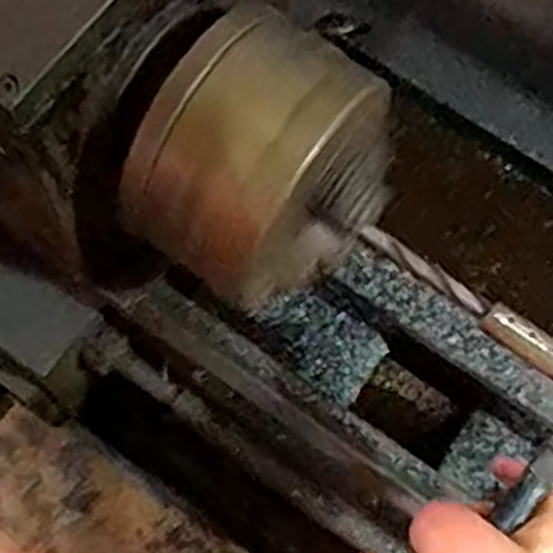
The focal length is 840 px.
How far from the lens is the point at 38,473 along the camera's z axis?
1.383m

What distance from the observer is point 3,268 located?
1.788 ft

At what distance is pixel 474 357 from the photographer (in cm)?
50.9

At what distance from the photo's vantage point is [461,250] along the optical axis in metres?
0.756

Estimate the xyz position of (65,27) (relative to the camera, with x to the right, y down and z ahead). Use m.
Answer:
(-0.083, -0.098, 0.337)

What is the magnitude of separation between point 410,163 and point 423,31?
12.0 centimetres

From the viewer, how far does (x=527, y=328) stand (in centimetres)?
38.0

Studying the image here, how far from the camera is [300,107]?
1.171 feet

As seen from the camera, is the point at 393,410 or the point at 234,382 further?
the point at 393,410

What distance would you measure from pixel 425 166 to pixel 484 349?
0.985ft

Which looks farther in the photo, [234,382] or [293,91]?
[234,382]

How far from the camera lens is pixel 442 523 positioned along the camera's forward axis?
0.329 meters

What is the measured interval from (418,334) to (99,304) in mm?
199

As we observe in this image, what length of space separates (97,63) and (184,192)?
0.210ft

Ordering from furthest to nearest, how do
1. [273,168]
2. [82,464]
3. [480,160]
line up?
[82,464] > [480,160] > [273,168]

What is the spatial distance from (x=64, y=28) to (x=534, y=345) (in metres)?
0.240

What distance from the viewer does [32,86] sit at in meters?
0.329

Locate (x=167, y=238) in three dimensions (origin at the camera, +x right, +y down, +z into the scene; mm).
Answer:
(-49, -17, 376)

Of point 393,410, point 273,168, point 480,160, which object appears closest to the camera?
point 273,168

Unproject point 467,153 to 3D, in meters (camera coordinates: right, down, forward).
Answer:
(0.174, -0.111, 0.779)

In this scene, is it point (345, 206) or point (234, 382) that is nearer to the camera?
point (345, 206)

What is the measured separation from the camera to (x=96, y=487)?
1390 mm

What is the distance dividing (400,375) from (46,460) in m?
0.878
